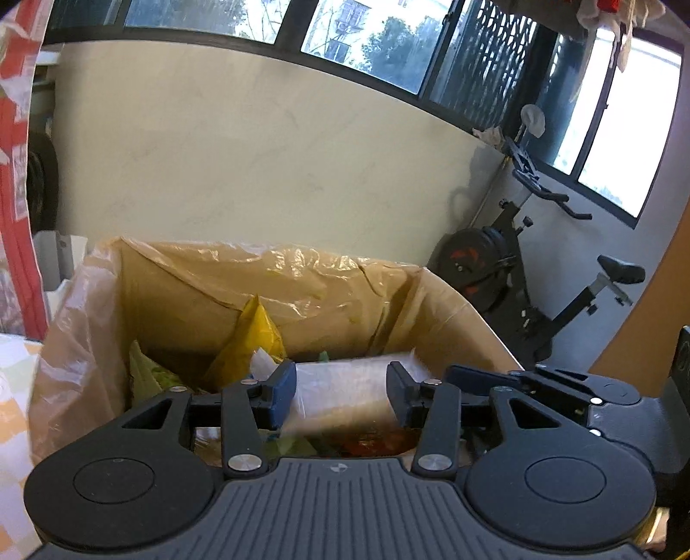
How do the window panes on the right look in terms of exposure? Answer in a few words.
Very bright, overexposed

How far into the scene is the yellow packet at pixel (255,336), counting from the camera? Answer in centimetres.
25.9 cm, roughly.

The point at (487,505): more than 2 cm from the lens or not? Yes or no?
yes

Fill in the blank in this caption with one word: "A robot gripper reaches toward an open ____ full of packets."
box

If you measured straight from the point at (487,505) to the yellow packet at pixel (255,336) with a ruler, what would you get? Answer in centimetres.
Roughly 23.5 cm in a straight line.

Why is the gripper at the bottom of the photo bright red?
The gripper isn't bright red; it's black and dark grey.

